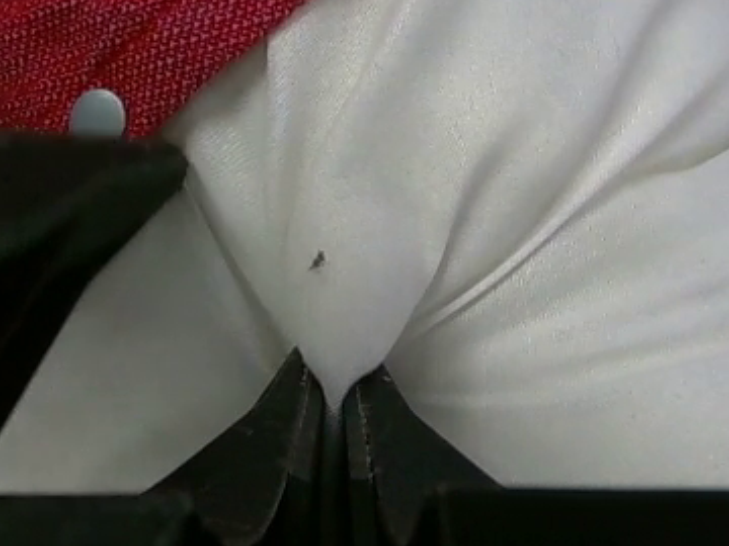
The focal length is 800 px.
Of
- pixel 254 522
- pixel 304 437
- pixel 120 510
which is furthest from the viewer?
pixel 304 437

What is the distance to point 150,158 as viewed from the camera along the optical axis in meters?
0.14

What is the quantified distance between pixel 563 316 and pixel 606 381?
0.057ft

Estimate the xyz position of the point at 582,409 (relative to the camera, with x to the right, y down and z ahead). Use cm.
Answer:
(4.2, 2.6, 15.6)

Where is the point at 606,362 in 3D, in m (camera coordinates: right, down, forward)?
(0.047, 0.017, 0.156)

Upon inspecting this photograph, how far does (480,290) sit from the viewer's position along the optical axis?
145 mm

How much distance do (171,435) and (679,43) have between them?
0.13 meters

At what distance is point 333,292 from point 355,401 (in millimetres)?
21

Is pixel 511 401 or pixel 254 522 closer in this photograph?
pixel 254 522

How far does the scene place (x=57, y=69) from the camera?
152 mm

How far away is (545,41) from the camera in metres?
0.14

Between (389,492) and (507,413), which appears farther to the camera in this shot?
(507,413)

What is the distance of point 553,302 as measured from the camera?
150mm

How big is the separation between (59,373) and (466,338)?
88mm

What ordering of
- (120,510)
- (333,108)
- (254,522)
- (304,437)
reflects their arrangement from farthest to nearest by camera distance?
1. (333,108)
2. (304,437)
3. (254,522)
4. (120,510)

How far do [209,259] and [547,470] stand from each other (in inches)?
3.04

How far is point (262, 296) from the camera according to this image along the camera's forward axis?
146 millimetres

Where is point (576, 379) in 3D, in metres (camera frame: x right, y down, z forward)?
(0.040, 0.020, 0.154)

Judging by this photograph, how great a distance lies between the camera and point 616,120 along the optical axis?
0.479 ft

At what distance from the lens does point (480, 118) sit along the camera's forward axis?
0.462 feet

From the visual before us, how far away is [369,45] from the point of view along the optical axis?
0.14m

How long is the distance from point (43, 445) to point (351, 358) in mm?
85

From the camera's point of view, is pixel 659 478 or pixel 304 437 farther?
pixel 659 478
